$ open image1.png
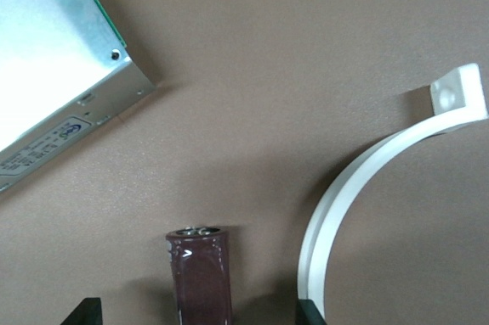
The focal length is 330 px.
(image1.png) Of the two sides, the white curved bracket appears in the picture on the right.
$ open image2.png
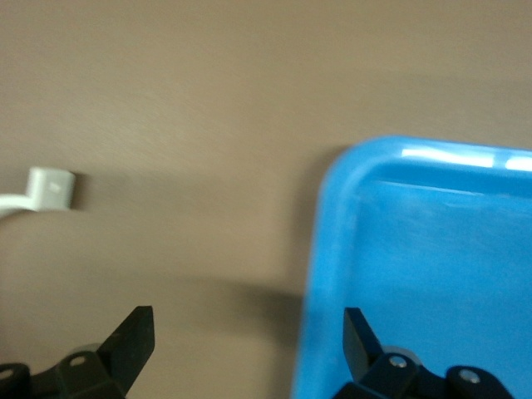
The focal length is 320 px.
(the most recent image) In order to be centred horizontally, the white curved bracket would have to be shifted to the right.
